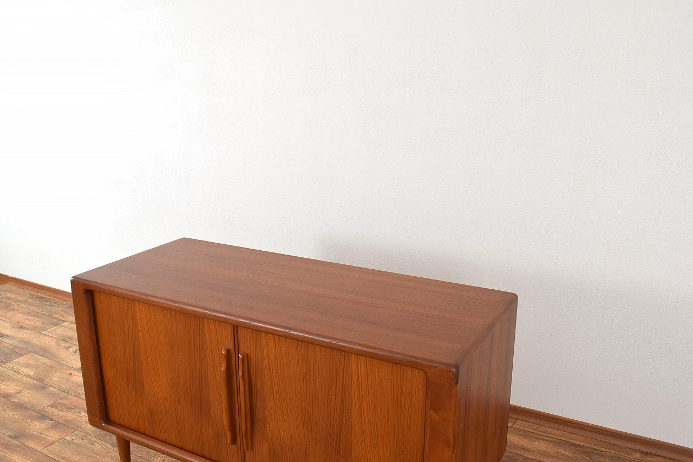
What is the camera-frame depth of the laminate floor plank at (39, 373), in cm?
245.9
